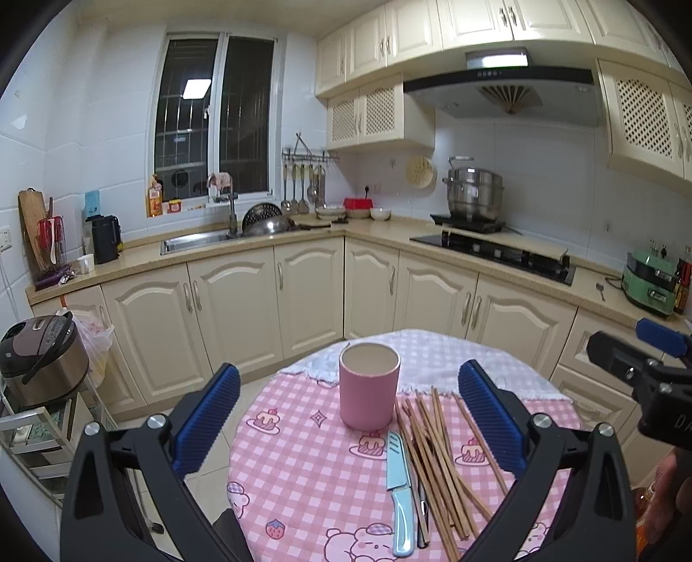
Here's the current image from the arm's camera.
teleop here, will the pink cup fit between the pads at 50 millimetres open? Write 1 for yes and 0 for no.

0

